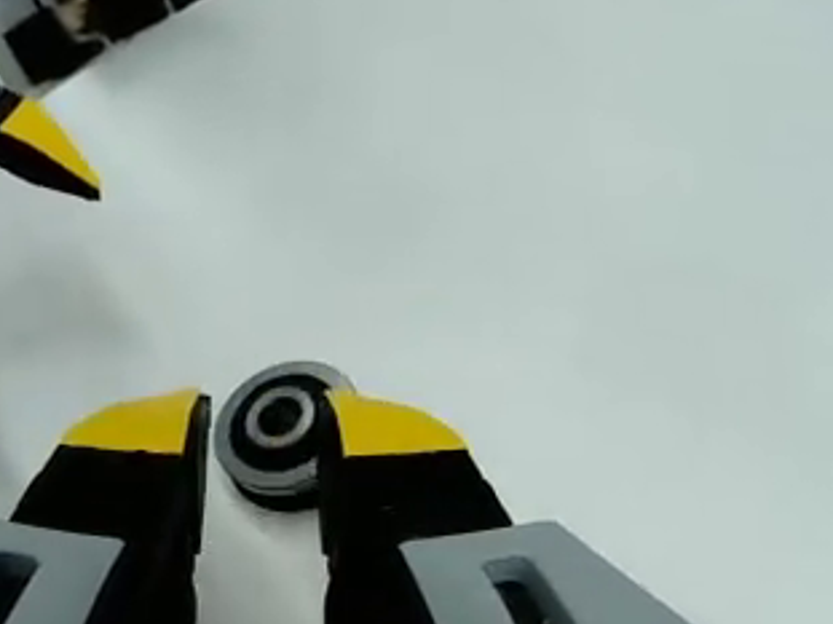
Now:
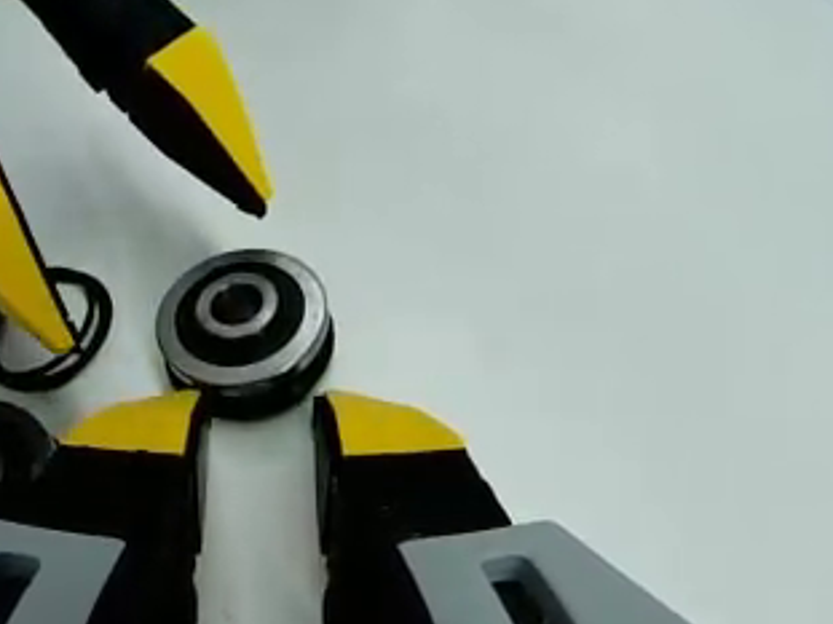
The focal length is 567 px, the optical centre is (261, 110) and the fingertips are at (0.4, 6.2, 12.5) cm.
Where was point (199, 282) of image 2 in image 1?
[246, 400]
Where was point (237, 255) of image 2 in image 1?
[275, 370]
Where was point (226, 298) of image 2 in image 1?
[270, 413]
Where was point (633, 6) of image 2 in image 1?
[594, 13]
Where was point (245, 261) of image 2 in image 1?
[283, 375]
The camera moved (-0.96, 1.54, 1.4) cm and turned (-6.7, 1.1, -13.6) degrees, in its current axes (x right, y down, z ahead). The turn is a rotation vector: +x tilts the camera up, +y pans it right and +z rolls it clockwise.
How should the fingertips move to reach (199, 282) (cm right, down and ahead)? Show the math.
Match in image 1: (246, 400)
Lens distortion: too large to triangulate
Depth ~ 13.8 cm
Right of the camera = (x - centre x) * depth / focal length = (199 - 261) * 13.8 / 567 = -1.5 cm
Down from the camera = (y - centre y) * depth / focal length = (282 - 110) * 13.8 / 567 = 4.2 cm
From the fingertips = (right, down, depth) - fingertips = (-1.5, 4.2, 13.8) - (0.4, 6.2, 12.5) = (-1.9, -2.0, 1.3) cm
Would closing now pinch that exact spot? no
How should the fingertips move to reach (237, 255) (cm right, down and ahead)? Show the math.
Match in image 1: (275, 370)
Lens distortion: too large to triangulate
Depth ~ 14.4 cm
Right of the camera = (x - centre x) * depth / focal length = (237 - 261) * 14.4 / 567 = -0.6 cm
Down from the camera = (y - centre y) * depth / focal length = (255 - 110) * 14.4 / 567 = 3.7 cm
From the fingertips = (right, down, depth) - fingertips = (-0.6, 3.7, 14.4) - (0.4, 6.2, 12.5) = (-1.0, -2.5, 1.9) cm
Would closing now pinch that exact spot? no
